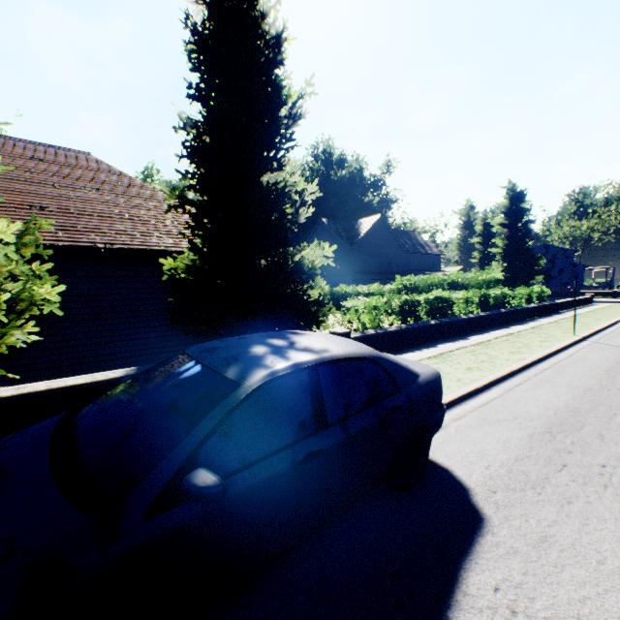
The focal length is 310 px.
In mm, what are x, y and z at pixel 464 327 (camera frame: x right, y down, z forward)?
(6519, 756, 13078)

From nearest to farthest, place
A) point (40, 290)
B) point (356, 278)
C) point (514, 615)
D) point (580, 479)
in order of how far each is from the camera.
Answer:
point (514, 615), point (580, 479), point (40, 290), point (356, 278)

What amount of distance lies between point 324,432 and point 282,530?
0.72m

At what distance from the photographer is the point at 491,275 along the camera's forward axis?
18828 millimetres

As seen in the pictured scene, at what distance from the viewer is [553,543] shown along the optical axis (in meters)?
2.60

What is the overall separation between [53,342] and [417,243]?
47.8m

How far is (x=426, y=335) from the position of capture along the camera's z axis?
1133 cm

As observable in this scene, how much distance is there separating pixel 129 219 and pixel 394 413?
10.2 meters

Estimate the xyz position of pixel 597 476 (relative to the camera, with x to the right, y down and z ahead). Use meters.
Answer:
(3.22, 1.86, 3.48)

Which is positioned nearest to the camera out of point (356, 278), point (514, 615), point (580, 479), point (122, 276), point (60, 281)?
point (514, 615)

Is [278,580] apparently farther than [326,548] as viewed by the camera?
No

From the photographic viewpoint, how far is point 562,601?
2.13 metres

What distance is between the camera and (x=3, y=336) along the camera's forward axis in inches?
219

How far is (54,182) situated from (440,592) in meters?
13.3

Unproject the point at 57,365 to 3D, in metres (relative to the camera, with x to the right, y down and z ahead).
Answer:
(-6.55, 1.45, 8.05)

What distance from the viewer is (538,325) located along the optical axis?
49.3 ft

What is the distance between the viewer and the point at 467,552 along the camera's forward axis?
8.35ft

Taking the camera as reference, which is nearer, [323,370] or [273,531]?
[273,531]

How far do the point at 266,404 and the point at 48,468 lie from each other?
1.41 meters

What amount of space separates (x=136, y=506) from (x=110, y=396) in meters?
1.39

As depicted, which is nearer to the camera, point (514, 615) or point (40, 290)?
point (514, 615)

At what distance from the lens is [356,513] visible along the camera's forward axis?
3.03m

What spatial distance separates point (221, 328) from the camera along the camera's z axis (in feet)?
29.1
